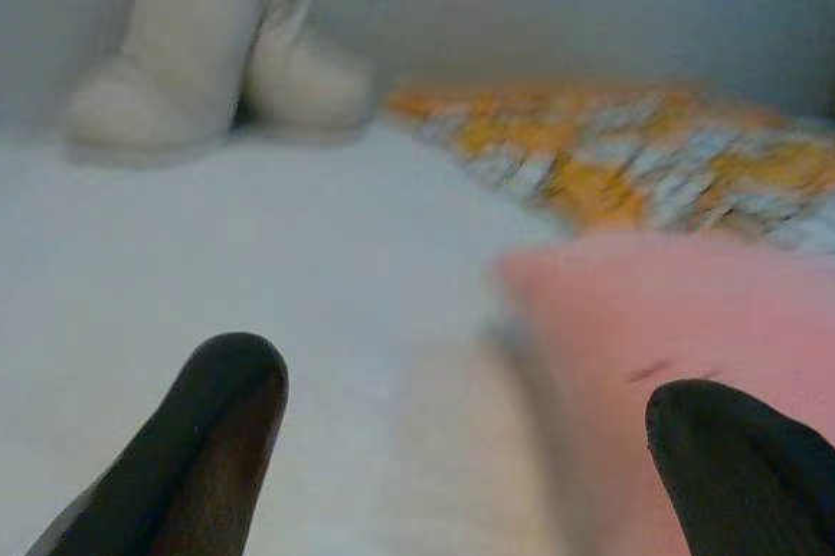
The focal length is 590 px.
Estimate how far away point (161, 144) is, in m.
0.842
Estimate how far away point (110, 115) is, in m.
0.824
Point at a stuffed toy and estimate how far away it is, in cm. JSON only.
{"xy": [192, 56], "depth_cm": 84.6}
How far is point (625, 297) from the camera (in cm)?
32.7
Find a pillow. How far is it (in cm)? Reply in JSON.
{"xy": [628, 316], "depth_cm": 31.5}
